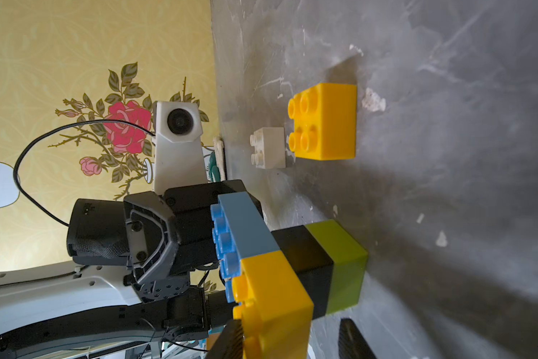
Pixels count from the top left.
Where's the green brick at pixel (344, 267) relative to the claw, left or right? right
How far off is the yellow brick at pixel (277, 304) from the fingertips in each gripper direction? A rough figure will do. 0 centimeters left / 2 centimeters up / 0 centimeters back
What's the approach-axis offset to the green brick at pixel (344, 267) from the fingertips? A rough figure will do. 2 centimeters
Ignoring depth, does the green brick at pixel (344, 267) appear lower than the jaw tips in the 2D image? no
